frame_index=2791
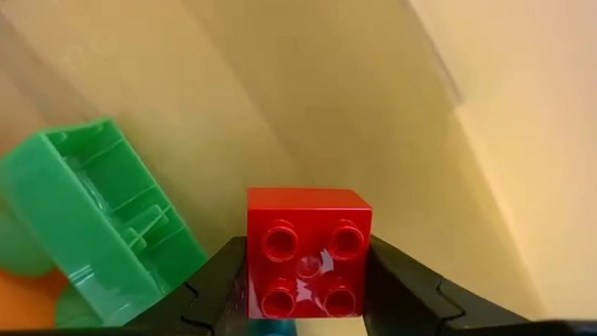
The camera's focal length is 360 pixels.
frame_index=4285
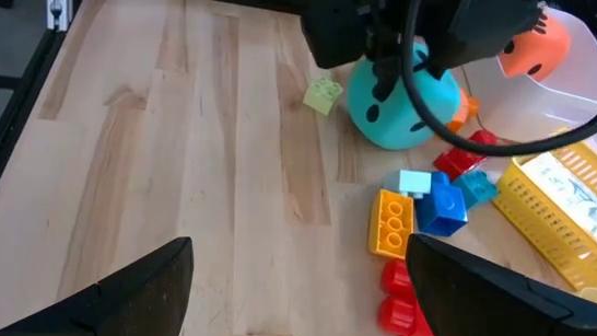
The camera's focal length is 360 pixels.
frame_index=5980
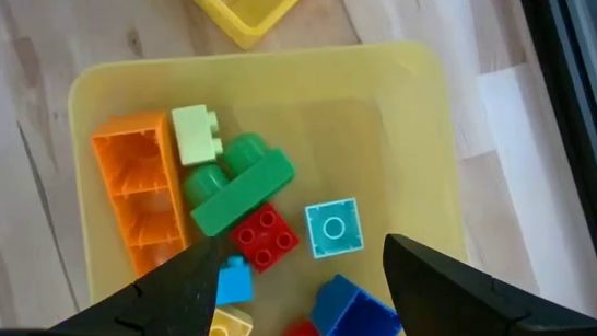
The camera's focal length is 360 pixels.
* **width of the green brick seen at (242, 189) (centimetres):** 2.0
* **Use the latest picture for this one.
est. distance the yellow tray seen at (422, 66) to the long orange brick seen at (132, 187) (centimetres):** 16.8
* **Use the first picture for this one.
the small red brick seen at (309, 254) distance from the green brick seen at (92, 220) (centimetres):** 5.3
